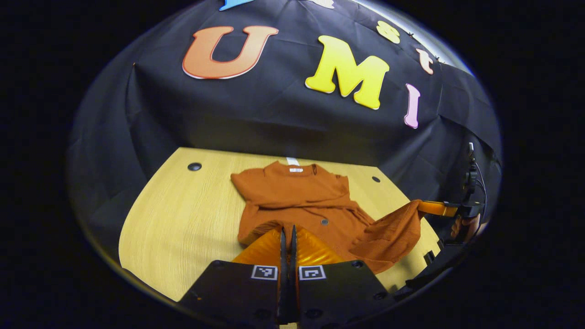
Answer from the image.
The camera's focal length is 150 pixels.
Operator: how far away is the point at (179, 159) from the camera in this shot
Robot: 43.6 cm.
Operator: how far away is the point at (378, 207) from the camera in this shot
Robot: 46.6 cm.
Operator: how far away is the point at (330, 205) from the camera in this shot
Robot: 40.3 cm.
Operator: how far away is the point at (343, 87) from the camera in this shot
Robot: 43.9 cm.
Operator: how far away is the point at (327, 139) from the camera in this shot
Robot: 59.4 cm.
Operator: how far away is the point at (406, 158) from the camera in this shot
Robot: 75.6 cm.
